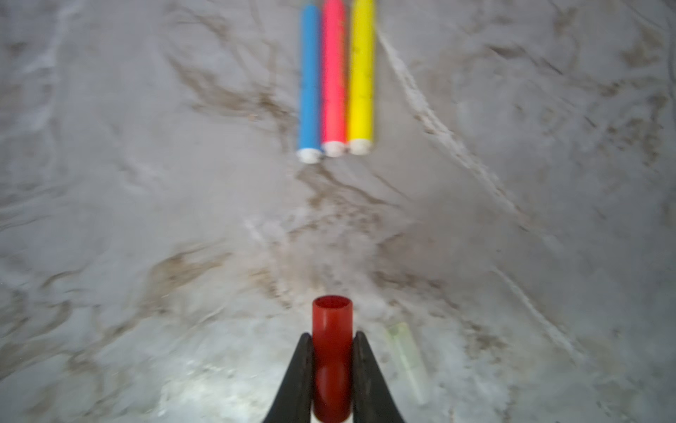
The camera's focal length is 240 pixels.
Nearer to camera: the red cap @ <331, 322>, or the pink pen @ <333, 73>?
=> the red cap
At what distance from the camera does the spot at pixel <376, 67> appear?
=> around 16.4 centimetres
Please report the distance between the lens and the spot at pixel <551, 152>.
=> around 15.0 centimetres
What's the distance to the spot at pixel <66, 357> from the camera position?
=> around 15.8 centimetres
